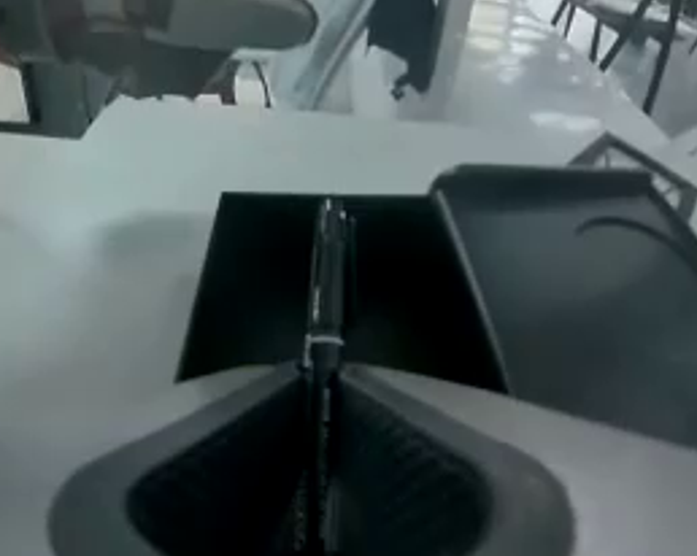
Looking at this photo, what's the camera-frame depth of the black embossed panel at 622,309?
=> 0.162 m.
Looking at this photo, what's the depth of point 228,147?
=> 0.316 m.
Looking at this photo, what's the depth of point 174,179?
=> 0.286 m.
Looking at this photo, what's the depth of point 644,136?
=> 0.726 m.
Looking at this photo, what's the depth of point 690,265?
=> 0.177 m.
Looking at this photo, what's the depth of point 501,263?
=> 0.172 m.
